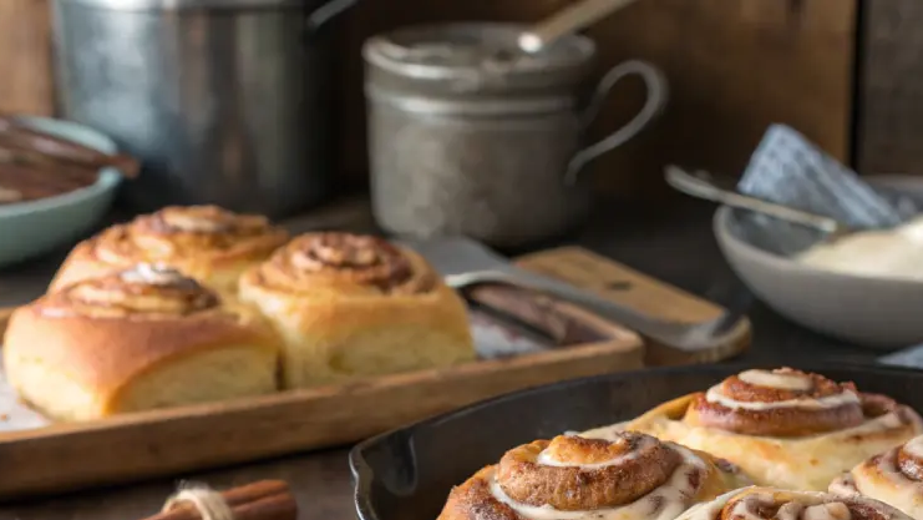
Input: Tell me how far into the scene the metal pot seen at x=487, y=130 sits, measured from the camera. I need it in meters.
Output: Around 1.002 m.
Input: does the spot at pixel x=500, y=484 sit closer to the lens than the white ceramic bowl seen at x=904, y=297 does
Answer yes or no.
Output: yes
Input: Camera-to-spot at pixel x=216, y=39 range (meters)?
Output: Close to 1.022 m.
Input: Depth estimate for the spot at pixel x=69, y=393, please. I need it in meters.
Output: 0.782 m, roughly.
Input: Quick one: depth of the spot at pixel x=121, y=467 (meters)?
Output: 0.766 m, roughly.
